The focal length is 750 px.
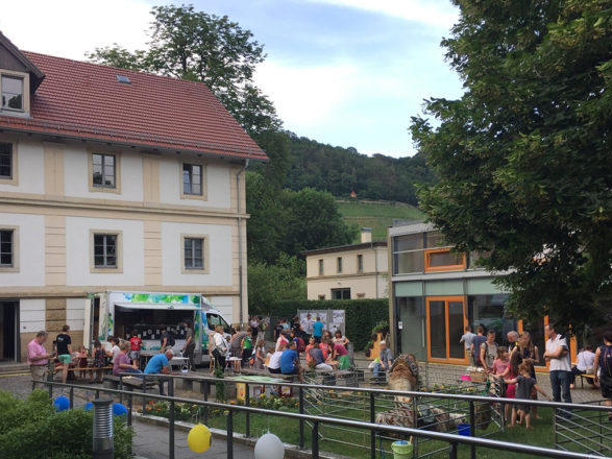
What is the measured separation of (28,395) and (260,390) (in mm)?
5444

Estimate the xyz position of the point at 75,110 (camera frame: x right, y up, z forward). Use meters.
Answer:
(-9.43, 4.89, 30.76)

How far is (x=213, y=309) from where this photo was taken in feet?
91.1

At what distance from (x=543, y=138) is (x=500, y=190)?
174 centimetres

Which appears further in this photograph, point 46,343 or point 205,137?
point 205,137

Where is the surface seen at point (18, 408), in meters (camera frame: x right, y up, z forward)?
(-3.87, -2.40, 10.09)

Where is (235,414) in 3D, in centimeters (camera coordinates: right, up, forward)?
(-82, -213, 868)

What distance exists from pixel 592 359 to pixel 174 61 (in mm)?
29866

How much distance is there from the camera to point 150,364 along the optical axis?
58.0 ft

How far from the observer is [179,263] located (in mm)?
32047

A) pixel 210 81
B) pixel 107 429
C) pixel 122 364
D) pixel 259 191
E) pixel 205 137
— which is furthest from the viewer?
pixel 259 191

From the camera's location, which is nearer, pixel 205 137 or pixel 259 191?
pixel 205 137

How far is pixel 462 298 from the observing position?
27365 mm

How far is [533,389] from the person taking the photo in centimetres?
1425

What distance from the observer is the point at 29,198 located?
92.0ft

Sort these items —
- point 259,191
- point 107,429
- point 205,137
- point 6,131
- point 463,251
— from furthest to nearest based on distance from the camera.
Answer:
point 259,191
point 205,137
point 6,131
point 463,251
point 107,429

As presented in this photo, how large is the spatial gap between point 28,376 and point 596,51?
68.1 feet

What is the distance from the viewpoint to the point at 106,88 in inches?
1324

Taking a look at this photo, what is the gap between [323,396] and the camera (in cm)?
1249

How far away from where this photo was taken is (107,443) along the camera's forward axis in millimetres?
8519

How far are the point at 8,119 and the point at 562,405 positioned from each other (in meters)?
25.1

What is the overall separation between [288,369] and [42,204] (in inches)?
585

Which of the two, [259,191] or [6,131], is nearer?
[6,131]
